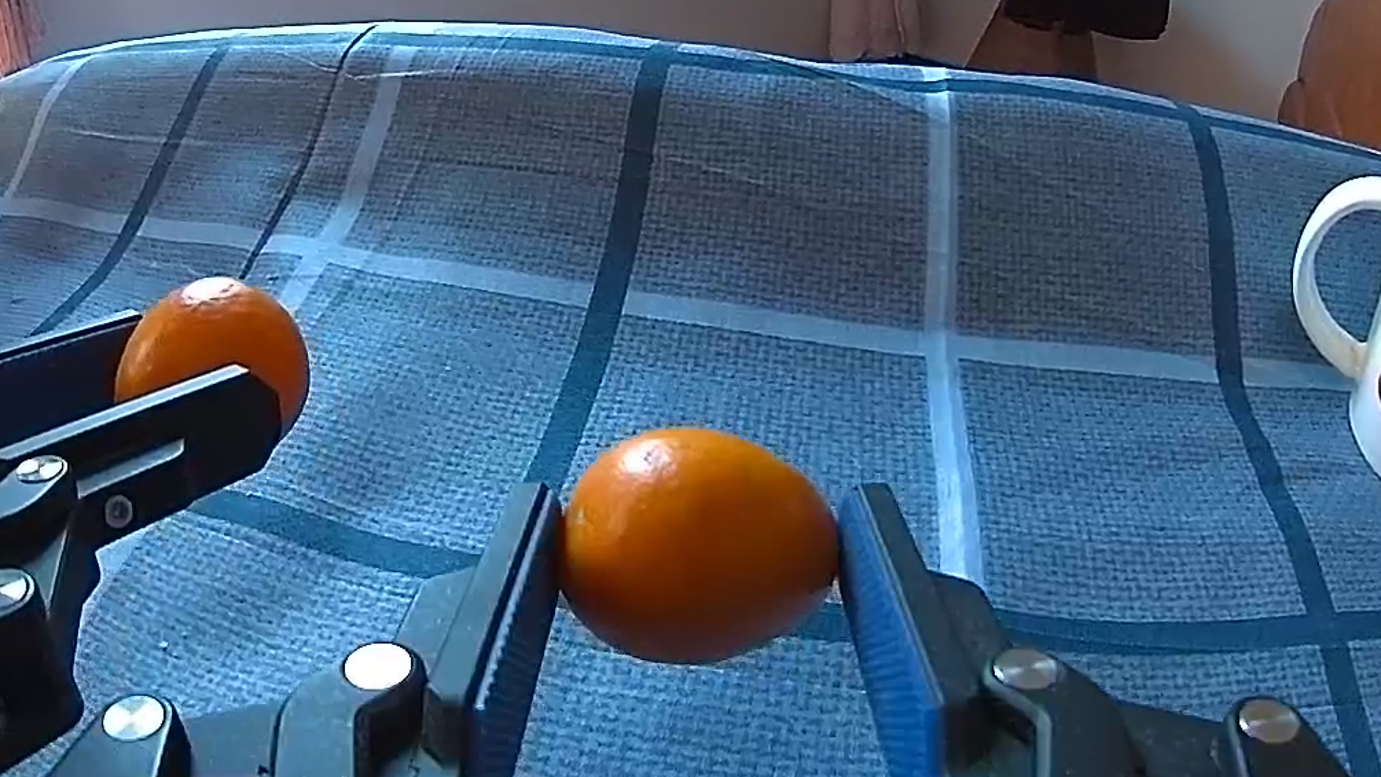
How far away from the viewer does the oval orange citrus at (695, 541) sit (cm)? 10.6
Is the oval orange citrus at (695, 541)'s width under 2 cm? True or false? False
